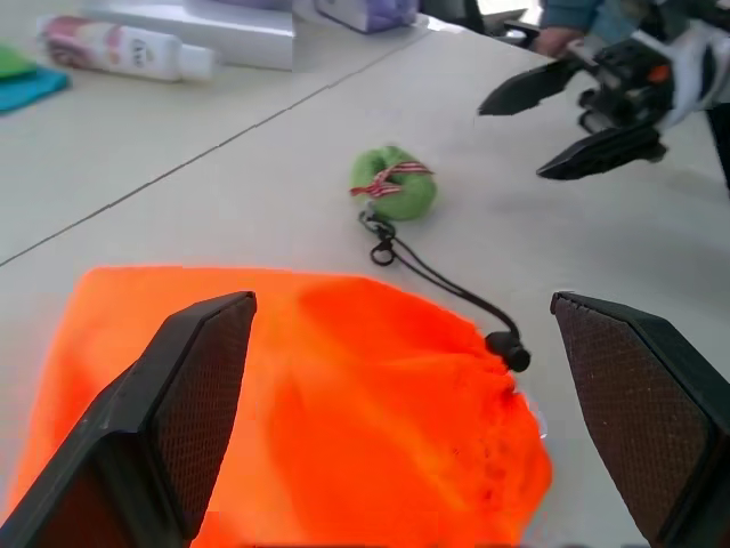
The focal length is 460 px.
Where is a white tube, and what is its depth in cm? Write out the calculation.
Position in the image: (76, 42)
Endpoints: (122, 74), (130, 27)
Size in pixels = sqrt((130 - 122)^2 + (74 - 27)^2) = 48 px
Actual size: about 3.8 cm
Depth = focal length * actual size / size in pixels = 460 * 3.8 / 48 = 36.4 cm
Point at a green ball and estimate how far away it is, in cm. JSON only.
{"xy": [408, 204], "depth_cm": 29.3}
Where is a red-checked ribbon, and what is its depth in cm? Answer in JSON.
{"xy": [381, 188], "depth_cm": 29.1}
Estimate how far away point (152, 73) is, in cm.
38.6
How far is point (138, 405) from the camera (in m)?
0.061
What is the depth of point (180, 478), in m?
0.066
